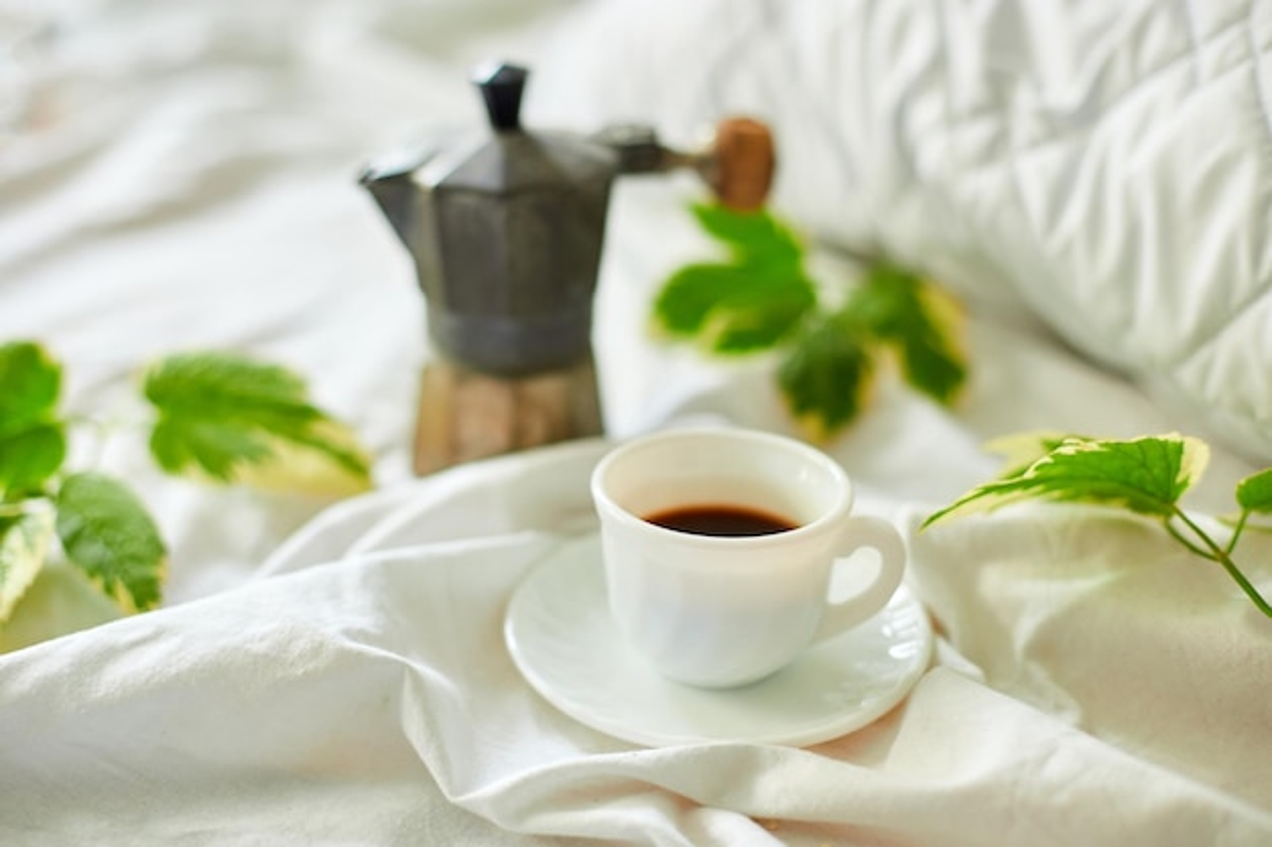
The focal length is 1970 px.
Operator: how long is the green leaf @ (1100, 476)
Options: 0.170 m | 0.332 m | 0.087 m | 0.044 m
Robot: 0.087 m
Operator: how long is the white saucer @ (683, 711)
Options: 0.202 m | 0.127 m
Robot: 0.127 m
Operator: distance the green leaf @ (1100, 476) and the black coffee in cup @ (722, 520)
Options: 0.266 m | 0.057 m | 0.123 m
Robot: 0.123 m
